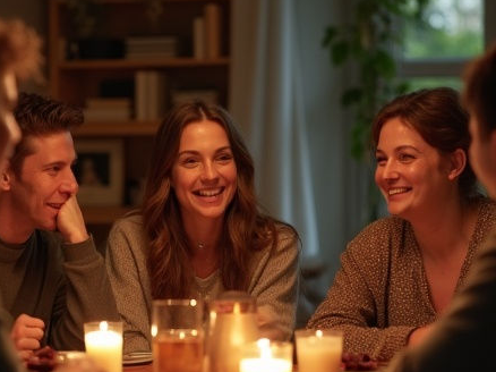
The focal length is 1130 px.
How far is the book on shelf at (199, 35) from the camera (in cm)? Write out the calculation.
Opposite edges: (199, 16), (199, 59)
Real span ≈ 19.9 cm
Span in the image = 59 − 16 = 43 px
Distance from the camera = focal length × real span / span in the image = 1130 × 19.9 / 43 = 523.0 cm
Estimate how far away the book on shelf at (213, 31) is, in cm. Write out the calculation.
Opposite edges: (212, 2), (212, 59)
Real span ≈ 26.2 cm
Span in the image = 59 − 2 = 57 px
Distance from the camera = focal length × real span / span in the image = 1130 × 26.2 / 57 = 519.4 cm
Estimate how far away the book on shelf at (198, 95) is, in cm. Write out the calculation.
Opposite edges: (171, 97), (218, 96)
Real span ≈ 22.2 cm
Span in the image = √((218 − 171)² + (97 − 96)²) = 47 px
Distance from the camera = focal length × real span / span in the image = 1130 × 22.2 / 47 = 533.7 cm
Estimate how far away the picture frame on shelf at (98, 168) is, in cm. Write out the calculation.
Opposite edges: (97, 139), (97, 205)
Real span ≈ 32.0 cm
Span in the image = 205 − 139 = 66 px
Distance from the camera = focal length × real span / span in the image = 1130 × 32.0 / 66 = 547.9 cm
